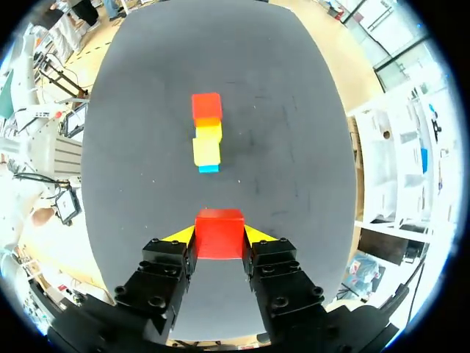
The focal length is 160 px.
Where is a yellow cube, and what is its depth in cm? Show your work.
Location: (206, 150)
Edge pixels: (205, 138), (207, 165)
Apparent size = √((207 − 205)² + (165 − 138)²) = 27 px
Real size ≈ 3.2 cm
Depth = focal length × real size / apparent size = 160 × 3.2 / 27 = 19.0 cm
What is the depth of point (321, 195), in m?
0.290
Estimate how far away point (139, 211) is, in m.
0.253
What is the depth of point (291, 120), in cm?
29.2
